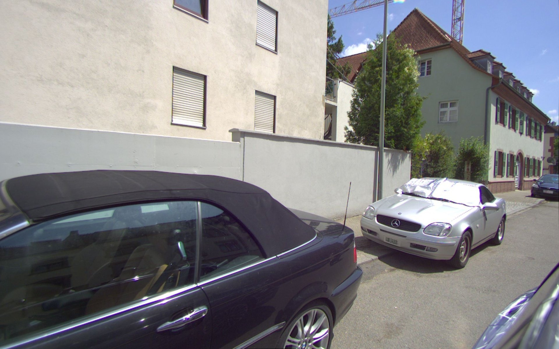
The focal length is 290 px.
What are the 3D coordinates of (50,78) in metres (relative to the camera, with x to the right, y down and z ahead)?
(-4.03, -1.60, 5.17)

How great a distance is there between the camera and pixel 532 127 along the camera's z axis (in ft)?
84.6

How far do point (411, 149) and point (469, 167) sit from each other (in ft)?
25.1

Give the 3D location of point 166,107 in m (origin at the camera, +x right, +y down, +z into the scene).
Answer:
(-2.56, -1.44, 6.78)

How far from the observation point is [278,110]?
9.59 meters

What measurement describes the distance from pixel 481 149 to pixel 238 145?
15.8 m

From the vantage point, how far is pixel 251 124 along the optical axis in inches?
345

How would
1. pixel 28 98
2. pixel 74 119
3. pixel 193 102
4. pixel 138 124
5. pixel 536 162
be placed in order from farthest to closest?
pixel 536 162
pixel 193 102
pixel 138 124
pixel 74 119
pixel 28 98

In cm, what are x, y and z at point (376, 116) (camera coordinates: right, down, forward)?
(347, -182, 994)

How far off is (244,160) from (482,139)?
18912 mm

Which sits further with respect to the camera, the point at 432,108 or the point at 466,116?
the point at 432,108

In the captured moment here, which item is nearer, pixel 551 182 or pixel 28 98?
pixel 28 98

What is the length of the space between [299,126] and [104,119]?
636 centimetres

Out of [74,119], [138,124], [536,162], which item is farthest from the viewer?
[536,162]

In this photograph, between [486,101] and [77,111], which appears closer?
[77,111]

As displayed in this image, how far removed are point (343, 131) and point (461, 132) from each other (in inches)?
445

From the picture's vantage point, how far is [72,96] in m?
5.43

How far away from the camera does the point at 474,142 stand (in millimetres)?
15844

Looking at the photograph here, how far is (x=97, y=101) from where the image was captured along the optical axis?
18.8 ft

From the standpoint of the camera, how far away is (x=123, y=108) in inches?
241

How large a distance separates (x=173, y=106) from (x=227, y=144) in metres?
2.53

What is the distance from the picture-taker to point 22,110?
16.2 ft

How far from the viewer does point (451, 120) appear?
771 inches
